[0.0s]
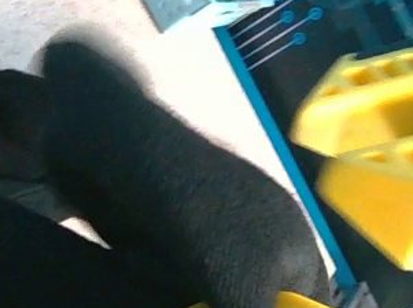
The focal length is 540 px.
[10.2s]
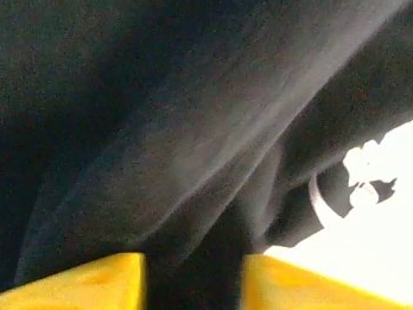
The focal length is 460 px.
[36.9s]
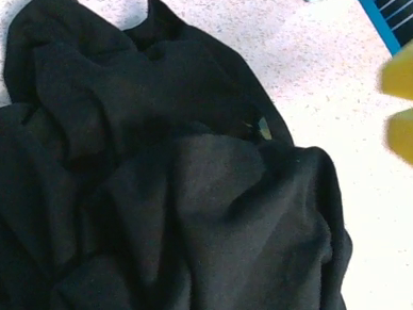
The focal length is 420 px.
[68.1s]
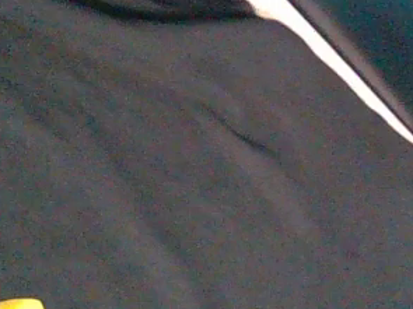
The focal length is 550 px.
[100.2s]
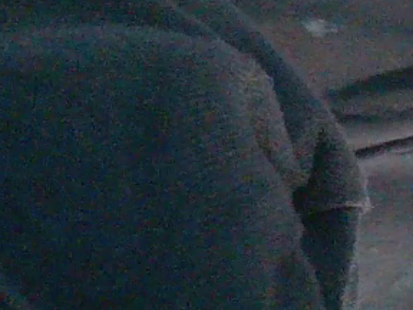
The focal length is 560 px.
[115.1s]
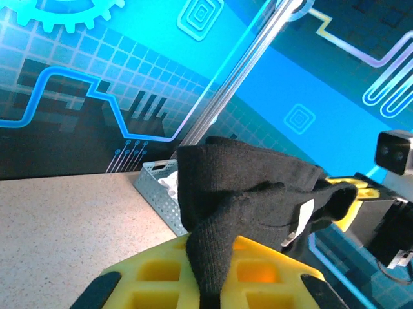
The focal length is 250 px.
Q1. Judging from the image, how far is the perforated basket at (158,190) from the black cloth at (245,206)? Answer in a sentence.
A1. A string stretched from the perforated basket at (158,190) to the black cloth at (245,206) would measure 69.3 centimeters.

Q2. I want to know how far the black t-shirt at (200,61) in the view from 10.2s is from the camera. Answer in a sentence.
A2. Relative to the camera, the black t-shirt at (200,61) in the view from 10.2s sits at a depth of 7.7 centimeters.

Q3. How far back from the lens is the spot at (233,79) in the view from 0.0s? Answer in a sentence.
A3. Along the camera's viewing axis, the spot at (233,79) in the view from 0.0s is 75.3 centimeters out.

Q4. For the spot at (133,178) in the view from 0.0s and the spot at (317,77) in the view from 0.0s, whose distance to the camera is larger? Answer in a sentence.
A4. Of the spot at (133,178) in the view from 0.0s and the spot at (317,77) in the view from 0.0s, the one sitting further away is the spot at (317,77) in the view from 0.0s.

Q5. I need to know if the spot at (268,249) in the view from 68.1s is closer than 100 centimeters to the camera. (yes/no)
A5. yes

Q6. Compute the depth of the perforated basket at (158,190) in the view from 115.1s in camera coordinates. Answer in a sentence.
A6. Relative to the camera, the perforated basket at (158,190) in the view from 115.1s sits at a depth of 75.7 centimeters.

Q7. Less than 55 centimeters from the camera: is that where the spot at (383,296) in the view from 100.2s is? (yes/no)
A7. yes

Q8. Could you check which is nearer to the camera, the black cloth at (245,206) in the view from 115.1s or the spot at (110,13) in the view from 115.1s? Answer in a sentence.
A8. Of the two, the black cloth at (245,206) in the view from 115.1s and the spot at (110,13) in the view from 115.1s, the one nearest the camera is the black cloth at (245,206) in the view from 115.1s.

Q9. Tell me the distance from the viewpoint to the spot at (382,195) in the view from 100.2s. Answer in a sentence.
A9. The spot at (382,195) in the view from 100.2s is at a depth of 23.0 centimeters.

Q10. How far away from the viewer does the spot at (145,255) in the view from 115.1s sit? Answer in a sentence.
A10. Seen from the camera, the spot at (145,255) in the view from 115.1s lies at a depth of 7.3 centimeters.

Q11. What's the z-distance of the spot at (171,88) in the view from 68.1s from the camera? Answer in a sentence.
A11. The estimated depth of the spot at (171,88) in the view from 68.1s from the camera is 33.3 centimeters.

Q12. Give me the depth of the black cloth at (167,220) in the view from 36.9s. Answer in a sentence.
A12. Along the camera's viewing axis, the black cloth at (167,220) in the view from 36.9s is 18.3 centimeters out.

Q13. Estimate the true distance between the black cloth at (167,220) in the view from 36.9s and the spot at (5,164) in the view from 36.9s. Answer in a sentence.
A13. The segment joining the black cloth at (167,220) in the view from 36.9s and the spot at (5,164) in the view from 36.9s has a length of 9.2 centimeters.

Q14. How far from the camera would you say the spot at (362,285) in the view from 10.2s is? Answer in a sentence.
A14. Seen from the camera, the spot at (362,285) in the view from 10.2s lies at a depth of 29.2 centimeters.

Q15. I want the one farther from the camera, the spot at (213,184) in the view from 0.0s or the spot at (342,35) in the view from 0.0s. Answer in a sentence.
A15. Checking the spot at (213,184) in the view from 0.0s against the spot at (342,35) in the view from 0.0s, the farther from the camera turns out to be the spot at (342,35) in the view from 0.0s.

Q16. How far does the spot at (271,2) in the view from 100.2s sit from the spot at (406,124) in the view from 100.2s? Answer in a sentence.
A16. The segment joining the spot at (406,124) in the view from 100.2s and the spot at (271,2) in the view from 100.2s has a length of 7.4 centimeters.

